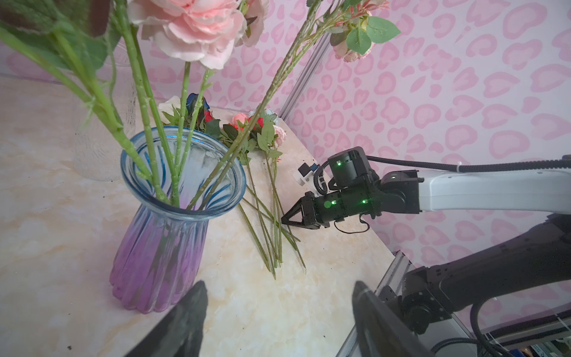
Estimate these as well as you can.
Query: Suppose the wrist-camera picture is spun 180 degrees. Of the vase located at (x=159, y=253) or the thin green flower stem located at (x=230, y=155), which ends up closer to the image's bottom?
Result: the thin green flower stem
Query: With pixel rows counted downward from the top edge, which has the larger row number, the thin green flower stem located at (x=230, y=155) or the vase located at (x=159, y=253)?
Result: the vase
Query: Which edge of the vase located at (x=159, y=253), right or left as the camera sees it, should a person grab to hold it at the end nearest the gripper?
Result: right
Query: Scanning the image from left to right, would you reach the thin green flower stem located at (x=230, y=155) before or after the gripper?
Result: before
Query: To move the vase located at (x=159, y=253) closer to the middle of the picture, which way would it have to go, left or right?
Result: right
